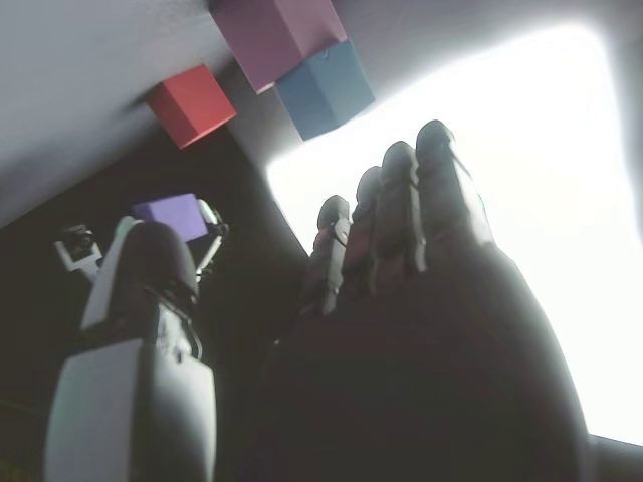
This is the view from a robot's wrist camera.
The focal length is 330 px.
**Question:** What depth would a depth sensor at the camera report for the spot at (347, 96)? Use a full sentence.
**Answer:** Along the camera's viewing axis, the spot at (347, 96) is 252 millimeters out.

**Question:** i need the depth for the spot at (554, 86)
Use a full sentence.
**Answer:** The range from the camera to the spot at (554, 86) is 301 millimeters.

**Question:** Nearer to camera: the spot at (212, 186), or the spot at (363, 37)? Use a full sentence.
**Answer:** From the camera's viewpoint, the closer of the spot at (212, 186) and the spot at (363, 37) is the spot at (363, 37).

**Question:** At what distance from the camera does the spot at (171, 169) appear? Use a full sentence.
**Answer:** The range from the camera to the spot at (171, 169) is 749 millimeters.

